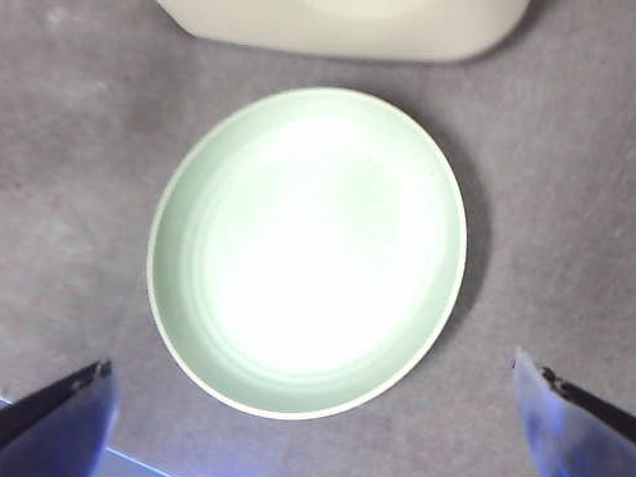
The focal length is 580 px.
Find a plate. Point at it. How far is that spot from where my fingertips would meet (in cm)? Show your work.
Where the fingertips would meet: pixel (319, 375), depth ~ 13.4 cm
Plate: pixel (308, 242), depth ~ 35.9 cm
Ahead = object depth - fingertip depth = 35.9 - 13.4 = 22.5 cm
Right of the fingertips ~ -0.7 cm
Down from the fingertips ~ -3.9 cm
Total distance = sqrt(ahead**2 + right**2 + down**2) = sqrt(22.5**2 + (-0.7)**2 + (-3.9)**2) = 22.8 cm
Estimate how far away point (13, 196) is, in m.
0.452
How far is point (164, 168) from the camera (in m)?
0.411
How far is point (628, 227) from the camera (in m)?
0.303
